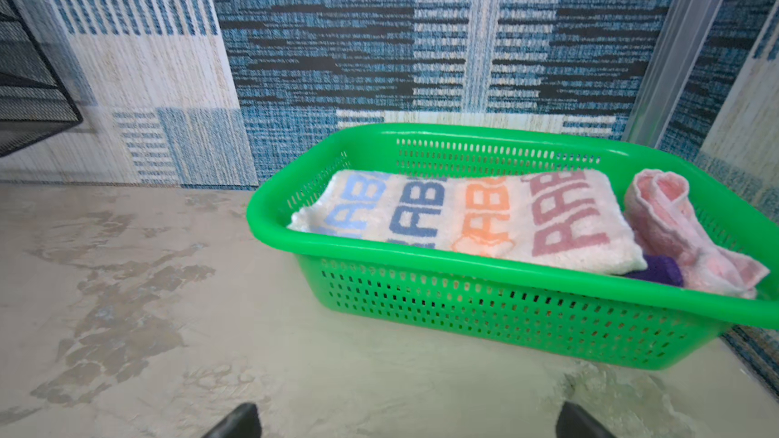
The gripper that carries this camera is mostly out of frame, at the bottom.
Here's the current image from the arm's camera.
does the tool need to go right to center on the deep purple towel located at x=657, y=269
=> Yes.
does the tool need to go right to center on the green perforated plastic basket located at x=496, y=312
=> Yes.
does the tool need to go right to center on the plain pink towel located at x=675, y=228
=> Yes.
How far forward must the end effector still travel before its fingertips come level with the plain pink towel located at x=675, y=228 in mm? A rough figure will do. Digits only.
=> 143
camera to the deep purple towel located at x=657, y=269 distance pls
[mm] A rough figure will do. Digits only.
=> 184
